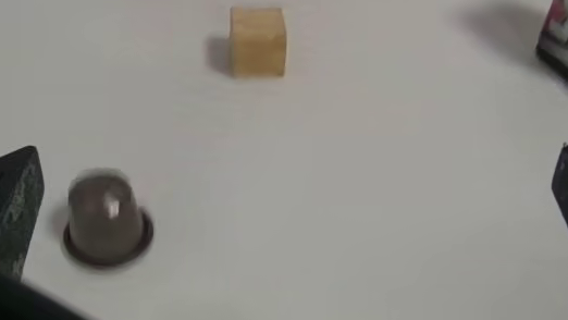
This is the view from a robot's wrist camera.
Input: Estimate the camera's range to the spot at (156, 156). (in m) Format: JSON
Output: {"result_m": 0.304}
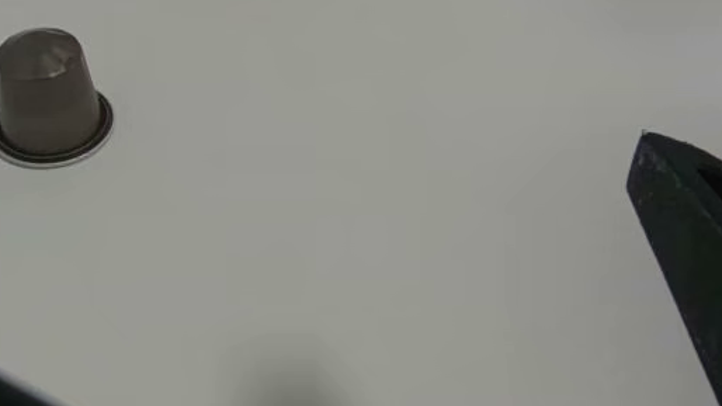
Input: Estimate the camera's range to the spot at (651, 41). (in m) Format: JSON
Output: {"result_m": 0.305}
